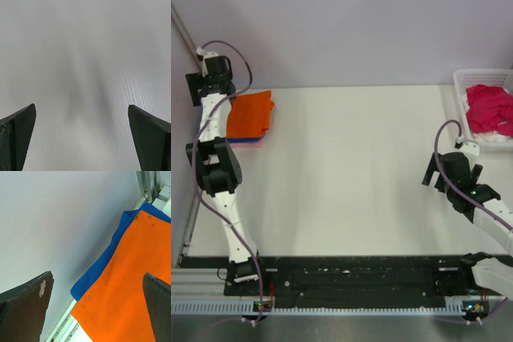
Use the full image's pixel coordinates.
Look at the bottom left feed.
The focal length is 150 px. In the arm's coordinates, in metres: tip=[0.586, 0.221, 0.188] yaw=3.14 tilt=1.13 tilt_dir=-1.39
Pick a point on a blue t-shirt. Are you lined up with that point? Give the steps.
Blue t-shirt: pixel (101, 260)
Spot straight below the gripper: (119, 282)
Offset right in the picture ≈ -0.033 m
Offset up in the picture ≈ 0.039 m
Picture right, in the arm's axes = (cos(yaw), sin(yaw)) = (cos(3.14), sin(3.14)) = (-1.000, 0.002)
Picture up, in the arm's axes = (-sin(yaw), cos(yaw)) = (-0.002, -1.000)
Move = offset right · picture right + offset up · picture up = -0.033 · (-1.000, 0.002) + 0.039 · (-0.002, -1.000) = (0.033, -0.039) m
Goal = tip + move = (0.586, 0.221) + (0.033, -0.039) = (0.619, 0.182) m
Distance to move = √(0.033² + (-0.039)²) = 0.051 m
Lined up (within 0.02 m)? 0.051 ≥ 0.02, so no
